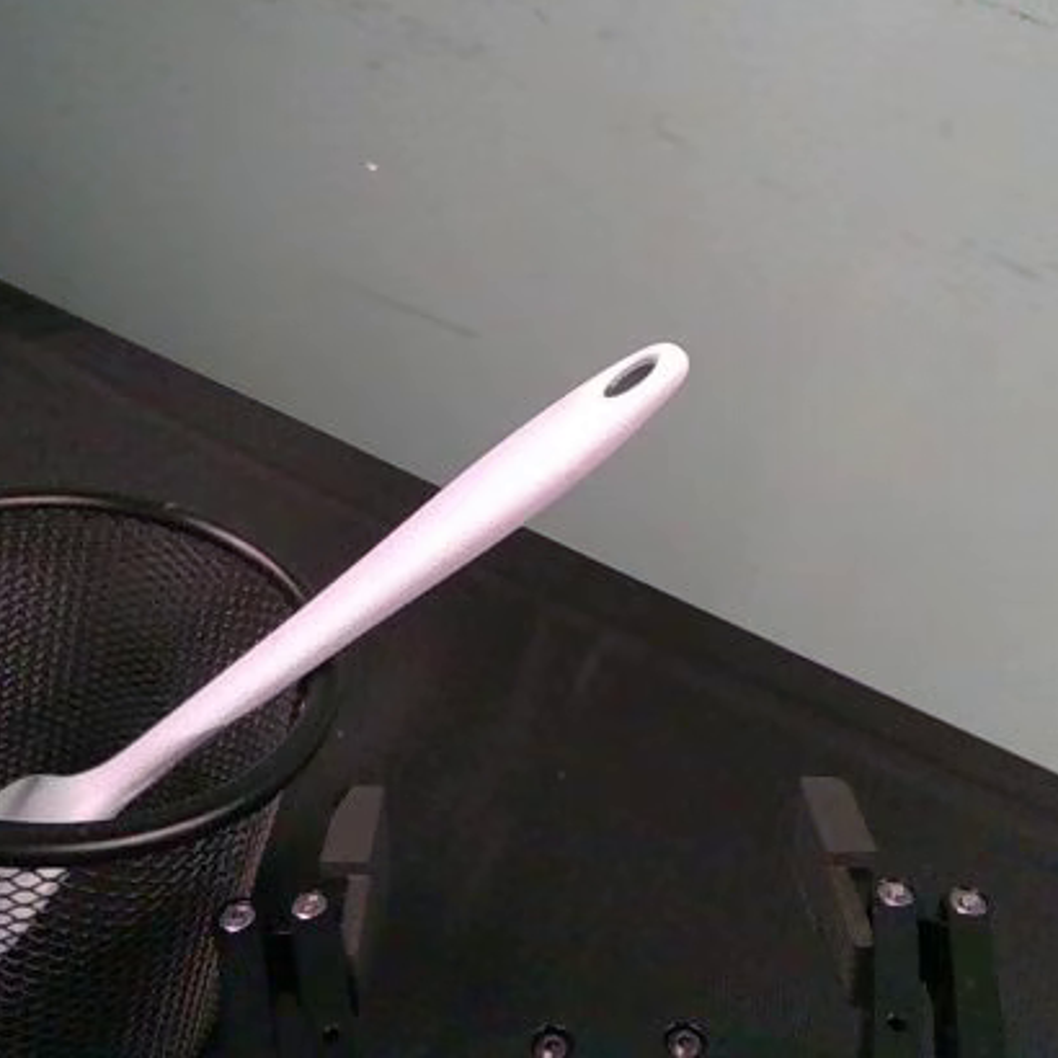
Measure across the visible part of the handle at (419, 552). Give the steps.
Physical size ≈ 13.3 cm
Endpoints: (100, 792), (684, 354)
Size in the image = √((684 - 100)² + (792 - 354)²) = 730 px
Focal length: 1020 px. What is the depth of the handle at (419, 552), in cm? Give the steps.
Depth = focal length · physical size / size in the image = 1020 · 13.3 / 730 = 18.6 cm
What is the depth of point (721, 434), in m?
0.725
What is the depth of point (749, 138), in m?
0.646
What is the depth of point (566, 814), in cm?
31.6
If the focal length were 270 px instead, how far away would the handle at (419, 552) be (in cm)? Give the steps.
Depth = focal length · physical size / size in the image = 270 · 13.3 / 730 = 4.9 cm
